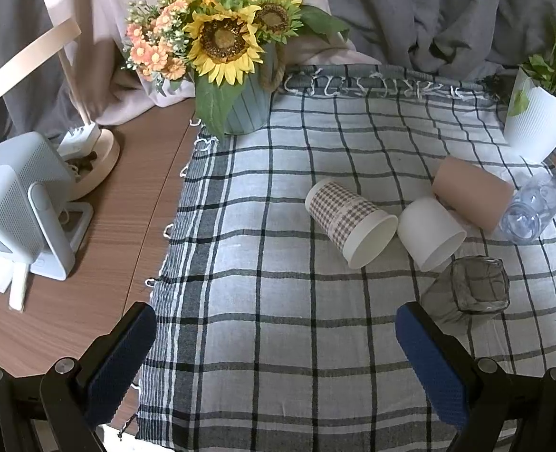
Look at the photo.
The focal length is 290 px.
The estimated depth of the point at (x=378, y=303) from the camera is 30.0 cm.
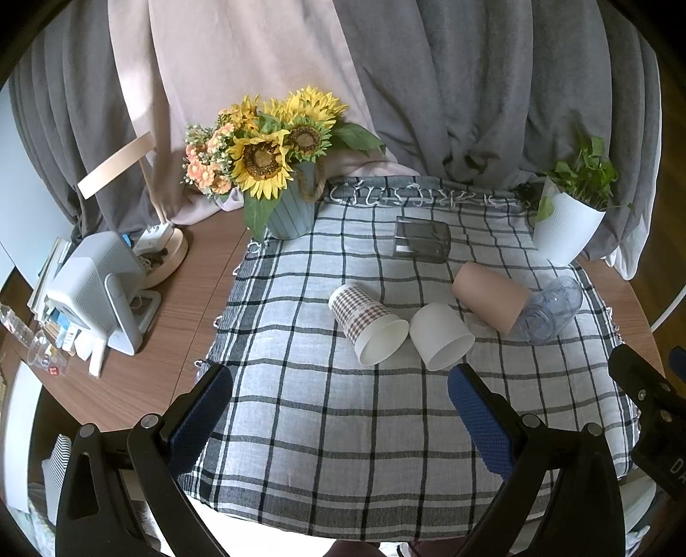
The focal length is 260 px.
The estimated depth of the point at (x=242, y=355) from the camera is 35.0 cm.
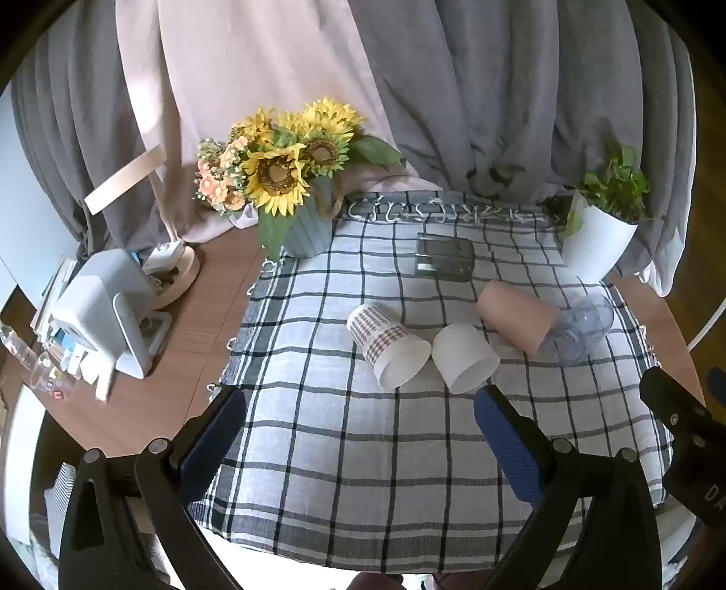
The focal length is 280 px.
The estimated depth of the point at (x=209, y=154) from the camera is 30.6 cm.
